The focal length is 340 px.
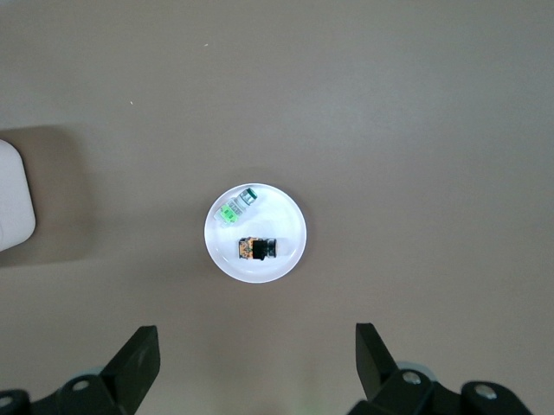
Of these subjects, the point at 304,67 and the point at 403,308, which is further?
the point at 403,308

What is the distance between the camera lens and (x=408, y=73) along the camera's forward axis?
1.857 feet

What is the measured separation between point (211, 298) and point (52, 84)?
1.593 ft

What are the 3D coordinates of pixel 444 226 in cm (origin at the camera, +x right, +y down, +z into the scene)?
(30.1, 3.1, 60.5)

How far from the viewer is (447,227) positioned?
0.605m

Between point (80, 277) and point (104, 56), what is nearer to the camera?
point (104, 56)

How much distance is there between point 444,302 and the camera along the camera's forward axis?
62.8cm

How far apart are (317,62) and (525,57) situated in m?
0.346

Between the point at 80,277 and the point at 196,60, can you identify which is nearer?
the point at 196,60

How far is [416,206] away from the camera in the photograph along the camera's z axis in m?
0.602

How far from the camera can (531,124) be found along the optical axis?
0.570 meters

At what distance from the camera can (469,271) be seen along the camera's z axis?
2.025ft

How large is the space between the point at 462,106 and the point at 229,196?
433 mm

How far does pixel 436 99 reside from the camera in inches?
22.47

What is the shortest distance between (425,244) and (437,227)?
37 millimetres

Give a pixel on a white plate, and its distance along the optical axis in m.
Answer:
(286, 259), 0.620 m

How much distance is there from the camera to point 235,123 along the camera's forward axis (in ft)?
1.938

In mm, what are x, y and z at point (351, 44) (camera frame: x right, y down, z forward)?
(122, -278, 562)

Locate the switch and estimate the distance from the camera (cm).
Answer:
[257,248], 59.7 cm
